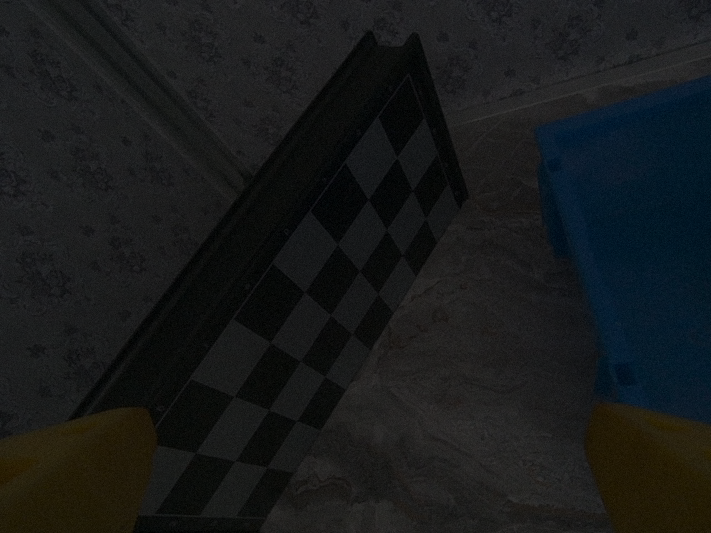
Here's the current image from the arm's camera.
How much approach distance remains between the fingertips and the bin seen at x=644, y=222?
Around 25.8 centimetres

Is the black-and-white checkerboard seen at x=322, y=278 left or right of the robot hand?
Left

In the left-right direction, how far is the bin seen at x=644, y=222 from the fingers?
22.1 centimetres to the right

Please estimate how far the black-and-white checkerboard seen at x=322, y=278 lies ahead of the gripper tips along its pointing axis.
Around 19.9 centimetres

